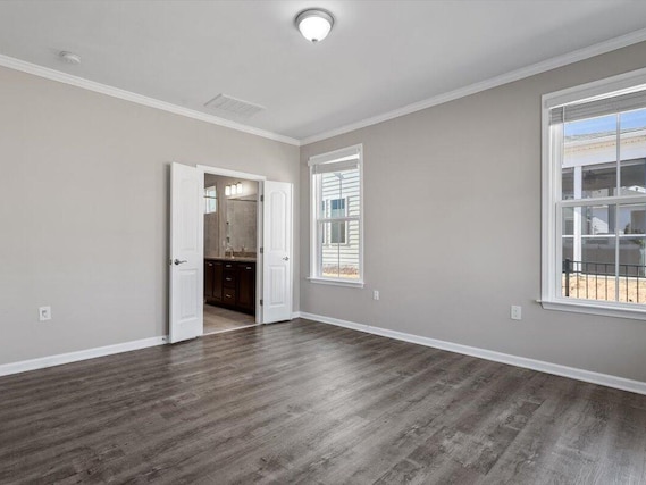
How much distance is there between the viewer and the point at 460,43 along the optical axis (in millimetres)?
2904

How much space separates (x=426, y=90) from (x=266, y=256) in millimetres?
2844

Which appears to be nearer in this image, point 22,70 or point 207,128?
point 22,70

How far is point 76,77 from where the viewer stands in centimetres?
340

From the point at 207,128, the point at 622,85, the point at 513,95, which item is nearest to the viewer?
the point at 622,85

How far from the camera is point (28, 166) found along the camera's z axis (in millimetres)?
3165

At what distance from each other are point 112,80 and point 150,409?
3.01 metres

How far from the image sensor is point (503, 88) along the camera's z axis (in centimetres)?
346

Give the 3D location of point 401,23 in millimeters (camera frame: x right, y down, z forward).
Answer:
(564, -1583, 2633)

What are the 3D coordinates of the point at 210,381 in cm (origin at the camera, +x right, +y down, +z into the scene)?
(-92, 113, 294)

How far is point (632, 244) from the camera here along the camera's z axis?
114 inches

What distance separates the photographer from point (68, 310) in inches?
133

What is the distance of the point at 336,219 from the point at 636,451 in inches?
147

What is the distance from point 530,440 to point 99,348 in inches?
145

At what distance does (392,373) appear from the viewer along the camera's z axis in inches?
124

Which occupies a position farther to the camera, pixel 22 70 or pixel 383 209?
pixel 383 209

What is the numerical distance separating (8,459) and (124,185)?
2587 mm

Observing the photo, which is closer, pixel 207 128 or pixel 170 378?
pixel 170 378

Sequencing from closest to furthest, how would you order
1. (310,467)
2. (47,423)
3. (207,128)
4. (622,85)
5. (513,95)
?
(310,467)
(47,423)
(622,85)
(513,95)
(207,128)

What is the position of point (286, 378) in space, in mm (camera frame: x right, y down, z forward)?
(-304, 1131, 3011)

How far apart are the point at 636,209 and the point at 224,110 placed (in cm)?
407

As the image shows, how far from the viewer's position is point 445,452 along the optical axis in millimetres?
1977

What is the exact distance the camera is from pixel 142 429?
2.16 meters
